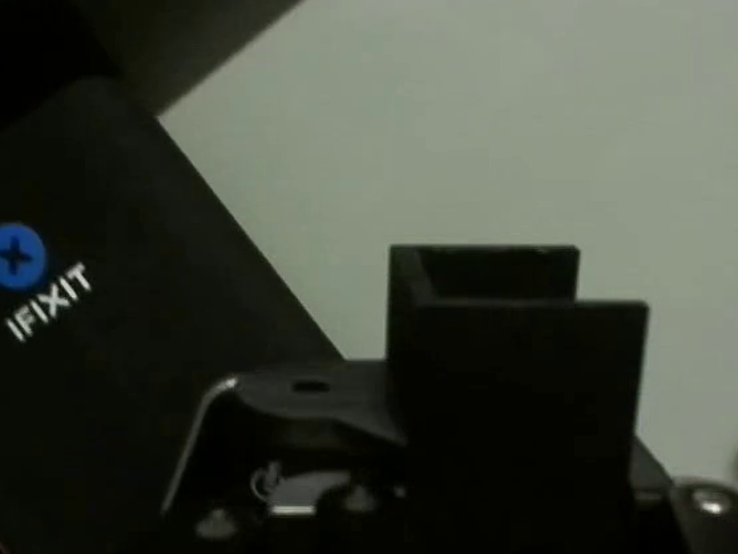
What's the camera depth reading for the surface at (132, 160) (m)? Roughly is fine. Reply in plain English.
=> Maybe 0.32 m.
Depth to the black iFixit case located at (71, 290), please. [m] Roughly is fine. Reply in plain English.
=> 0.32 m.
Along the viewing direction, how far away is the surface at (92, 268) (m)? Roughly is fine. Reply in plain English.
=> Around 0.32 m.
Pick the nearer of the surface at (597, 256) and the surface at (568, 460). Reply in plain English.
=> It's the surface at (568, 460).
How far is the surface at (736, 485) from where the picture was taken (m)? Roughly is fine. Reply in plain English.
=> I'd estimate 0.33 m.
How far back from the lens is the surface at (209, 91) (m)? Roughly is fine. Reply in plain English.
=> 0.33 m from the camera.
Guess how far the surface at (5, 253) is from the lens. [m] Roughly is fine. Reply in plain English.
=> The surface at (5, 253) sits about 0.32 m away.
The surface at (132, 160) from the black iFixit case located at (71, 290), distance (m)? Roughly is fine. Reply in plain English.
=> About 0.05 m apart.
